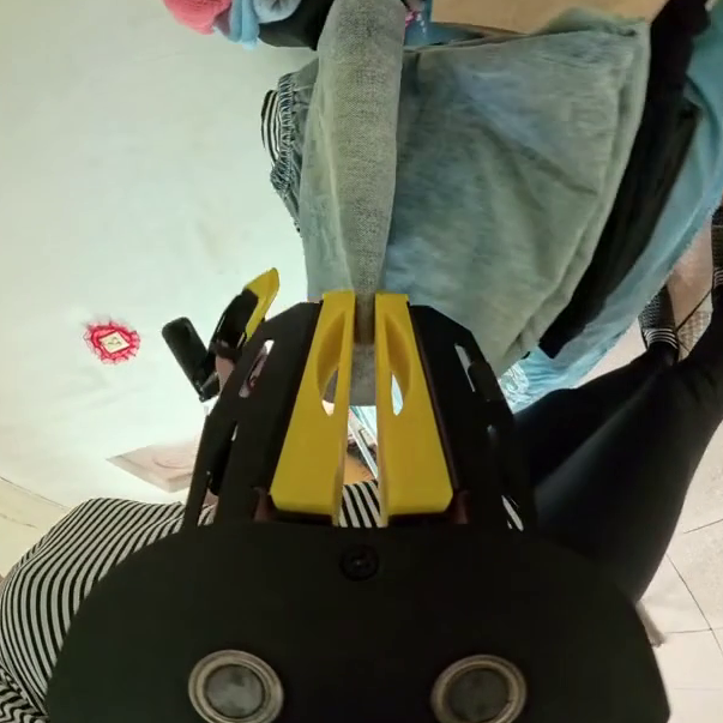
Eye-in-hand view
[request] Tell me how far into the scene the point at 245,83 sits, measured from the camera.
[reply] 67.4 cm.
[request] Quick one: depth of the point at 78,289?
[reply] 92.1 cm.
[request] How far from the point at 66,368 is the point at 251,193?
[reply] 112.2 cm.
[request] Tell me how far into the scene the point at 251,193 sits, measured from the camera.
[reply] 97.8 cm.
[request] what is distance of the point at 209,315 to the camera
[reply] 132.3 cm.
